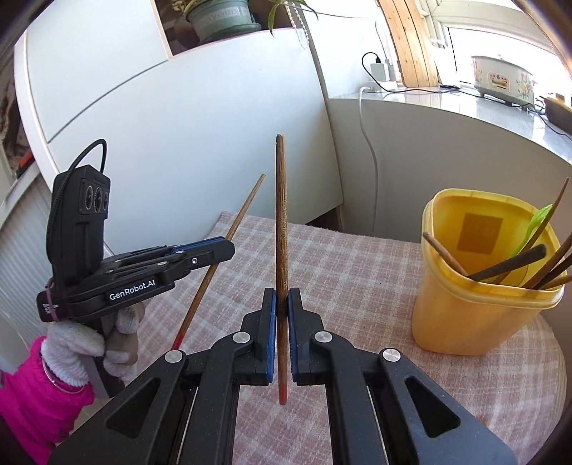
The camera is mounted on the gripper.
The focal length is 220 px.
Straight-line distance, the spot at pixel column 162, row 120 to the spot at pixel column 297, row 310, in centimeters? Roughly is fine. About 42 cm.
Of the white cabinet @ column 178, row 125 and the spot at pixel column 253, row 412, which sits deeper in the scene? The white cabinet @ column 178, row 125.
